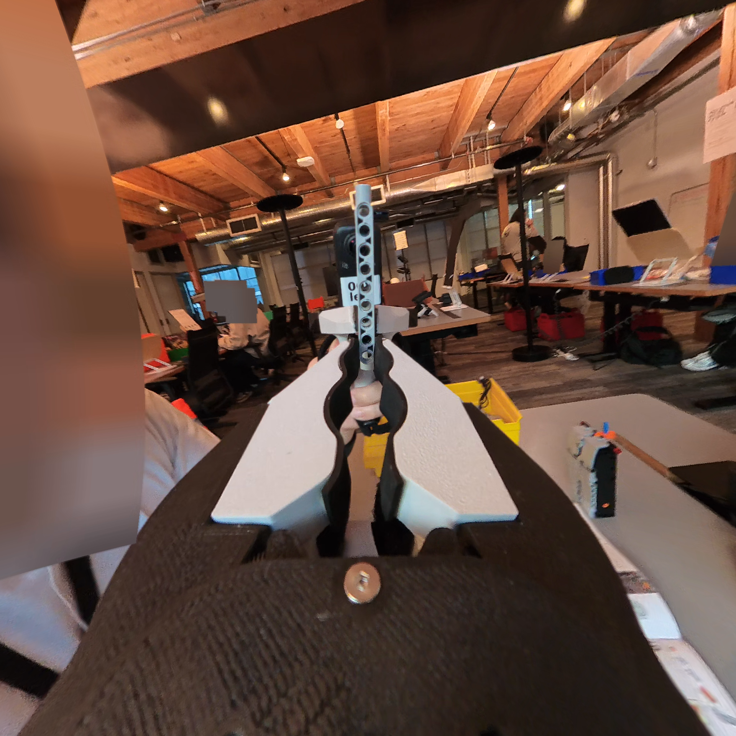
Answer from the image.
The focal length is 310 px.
Comparing how far the grey-and-black module at (593, 473) and the instruction sheet at (677, 657) are from the camera, the nearer is the instruction sheet.
Along the camera's viewing axis, pixel (673, 215) is 4.9 m out.
Looking at pixel (173, 115) and the grey table at (657, 538), the one further back is pixel (173, 115).
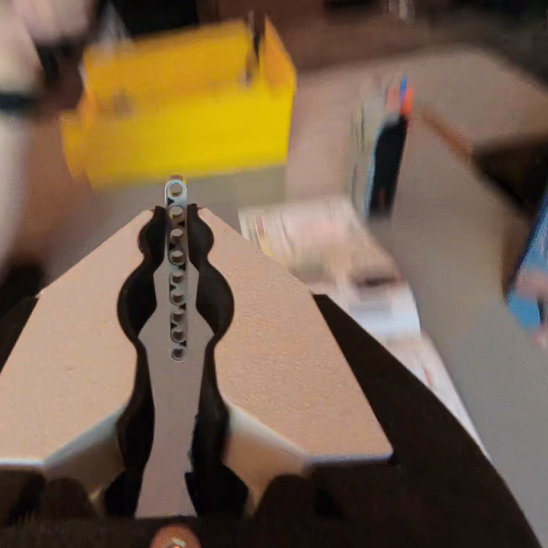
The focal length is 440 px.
Comparing how far pixel (232, 313) and pixel (460, 334) are from the camera, the nearer is pixel (232, 313).
Along the camera's viewing axis, pixel (546, 511) is 0.3 m out.
Looking at pixel (5, 296) and pixel (179, 308), the one further back is pixel (5, 296).
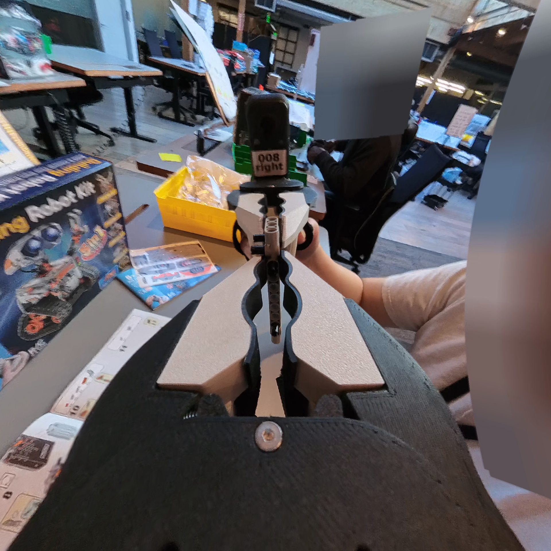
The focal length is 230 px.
Comparing how far the grey table at (86, 340) and the robot kit box at (53, 238) are from the camera, the nearer is the robot kit box.
Along the camera's viewing axis, pixel (372, 263) is 2.1 m out.
Looking at the leaflet at (170, 271) and pixel (46, 250), the one further back is the leaflet at (170, 271).
